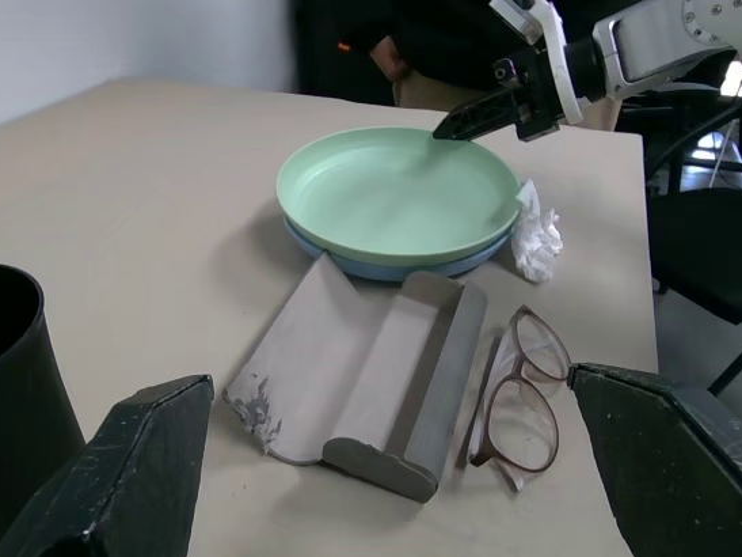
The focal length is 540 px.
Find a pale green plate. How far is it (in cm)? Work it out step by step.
Pixel: (384, 196)
Edge pixels: (278, 196), (514, 196)
Size in pixels = 514 − 278 = 236 px
Physical size ≈ 18.8 cm
Depth = focal length × physical size ÷ size in pixels = 540 × 18.8 ÷ 236 = 43.0 cm
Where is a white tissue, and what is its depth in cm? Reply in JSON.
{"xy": [537, 245], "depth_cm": 40.0}
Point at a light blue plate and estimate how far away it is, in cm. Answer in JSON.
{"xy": [366, 271], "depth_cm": 38.0}
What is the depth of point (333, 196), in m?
0.47
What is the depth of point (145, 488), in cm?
7.0
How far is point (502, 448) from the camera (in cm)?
26.5
